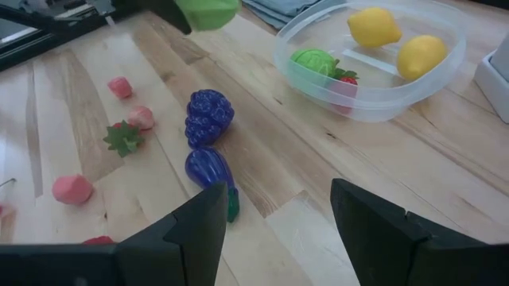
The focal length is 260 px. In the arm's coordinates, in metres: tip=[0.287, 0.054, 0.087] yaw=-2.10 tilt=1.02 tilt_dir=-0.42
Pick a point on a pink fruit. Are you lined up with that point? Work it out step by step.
Pink fruit: at (73, 187)
Spot straight below the gripper: (293, 255)
Gap right in the picture: about -0.206 m
Gap up in the picture: about 0.065 m
Picture right, in the arm's axes = (cos(yaw), sin(yaw)) = (cos(-2.10), sin(-2.10)) = (-0.505, -0.863)
Picture up, in the arm's axes = (-sin(yaw), cos(yaw)) = (0.863, -0.505)
Move = gap right * picture right + gap up * picture up = -0.206 * (-0.505, -0.863) + 0.065 * (0.863, -0.505) = (0.160, 0.145) m
Goal = tip + move = (0.287, 0.054) + (0.160, 0.145) = (0.447, 0.199) m
Distance to move = sqrt(0.160^2 + 0.145^2) = 0.216 m
Lined up (within 0.02 m)? 0.216 >= 0.02, so no
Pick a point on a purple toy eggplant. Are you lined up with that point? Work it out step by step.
Purple toy eggplant: at (207, 169)
Spot straight below the gripper: (293, 255)
Gap right in the picture: about -0.067 m
Gap up in the picture: about 0.067 m
Picture right, in the arm's axes = (cos(yaw), sin(yaw)) = (cos(-2.10), sin(-2.10)) = (-0.505, -0.863)
Picture up, in the arm's axes = (-sin(yaw), cos(yaw)) = (0.863, -0.505)
Move = gap right * picture right + gap up * picture up = -0.067 * (-0.505, -0.863) + 0.067 * (0.863, -0.505) = (0.092, 0.024) m
Goal = tip + move = (0.287, 0.054) + (0.092, 0.024) = (0.379, 0.078) m
Distance to move = sqrt(0.092^2 + 0.024^2) = 0.095 m
Lined up (within 0.02 m)? 0.095 >= 0.02, so no
